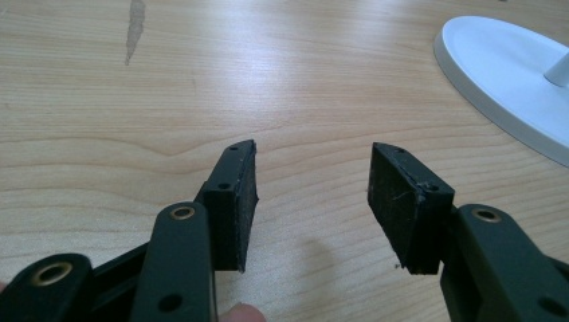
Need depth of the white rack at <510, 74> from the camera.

~24.0 centimetres

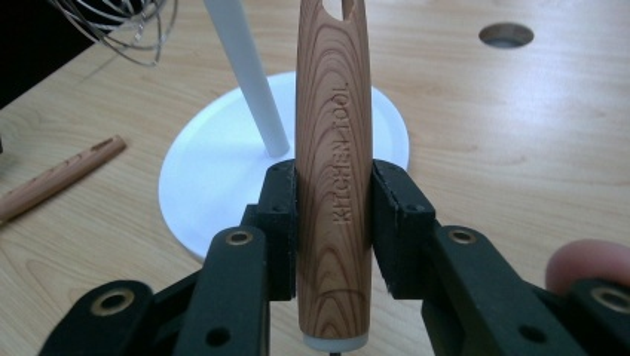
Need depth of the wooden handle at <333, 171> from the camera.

~9.0 centimetres

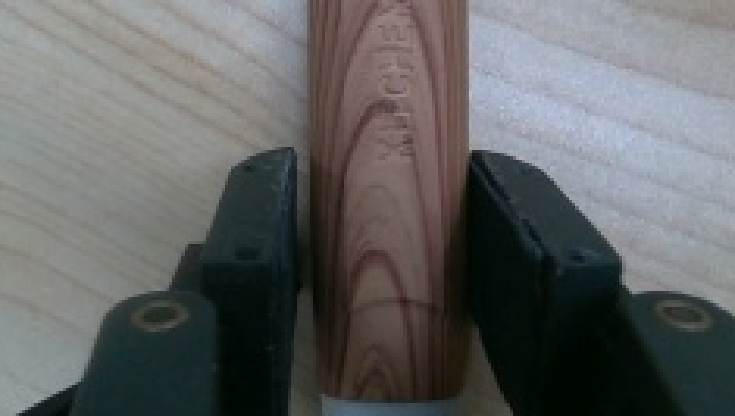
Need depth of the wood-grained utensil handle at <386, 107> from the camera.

~8.4 centimetres

